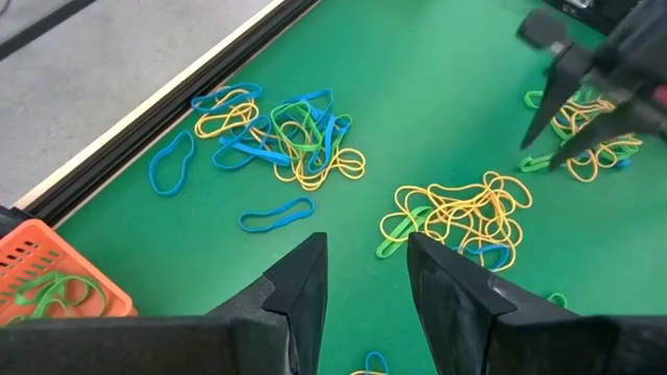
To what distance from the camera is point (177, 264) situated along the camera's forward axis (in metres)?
0.319

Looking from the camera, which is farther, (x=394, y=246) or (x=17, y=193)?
(x=17, y=193)

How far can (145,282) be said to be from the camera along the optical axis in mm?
309

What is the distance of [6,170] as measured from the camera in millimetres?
1162

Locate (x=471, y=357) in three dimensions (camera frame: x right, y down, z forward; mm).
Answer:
(27, 33, 66)

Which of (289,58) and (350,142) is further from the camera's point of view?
(289,58)

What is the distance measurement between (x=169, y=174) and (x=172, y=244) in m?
0.075

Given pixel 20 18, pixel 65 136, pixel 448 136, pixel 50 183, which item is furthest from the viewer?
pixel 20 18

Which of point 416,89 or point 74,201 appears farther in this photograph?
point 416,89

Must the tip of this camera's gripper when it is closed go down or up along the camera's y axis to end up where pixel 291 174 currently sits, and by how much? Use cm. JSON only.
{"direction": "up", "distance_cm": 3.7}

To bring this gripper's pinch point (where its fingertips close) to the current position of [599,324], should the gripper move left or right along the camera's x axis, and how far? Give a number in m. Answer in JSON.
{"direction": "right", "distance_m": 0.020}

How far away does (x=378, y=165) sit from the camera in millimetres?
389

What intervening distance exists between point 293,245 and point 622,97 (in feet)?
1.050

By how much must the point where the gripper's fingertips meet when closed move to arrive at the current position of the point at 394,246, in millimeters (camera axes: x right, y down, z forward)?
(50, 39, 240)

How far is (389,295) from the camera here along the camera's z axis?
13.11 inches

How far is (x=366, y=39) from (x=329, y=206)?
0.833ft

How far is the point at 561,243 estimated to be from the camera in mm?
379

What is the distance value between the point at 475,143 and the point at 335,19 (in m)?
0.259

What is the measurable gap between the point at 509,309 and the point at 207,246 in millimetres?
314

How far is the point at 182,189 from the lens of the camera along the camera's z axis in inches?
13.72

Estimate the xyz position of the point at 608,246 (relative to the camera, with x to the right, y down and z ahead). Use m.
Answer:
(0.313, 0.064, 0.384)

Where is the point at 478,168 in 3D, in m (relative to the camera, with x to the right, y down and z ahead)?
(0.171, -0.027, 0.404)

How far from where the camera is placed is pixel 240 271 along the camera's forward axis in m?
0.324

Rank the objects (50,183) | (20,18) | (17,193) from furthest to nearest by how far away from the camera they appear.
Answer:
1. (20,18)
2. (17,193)
3. (50,183)

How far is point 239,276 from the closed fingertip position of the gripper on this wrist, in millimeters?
244

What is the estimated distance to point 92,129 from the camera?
1.255 meters

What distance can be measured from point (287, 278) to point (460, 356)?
0.041 metres
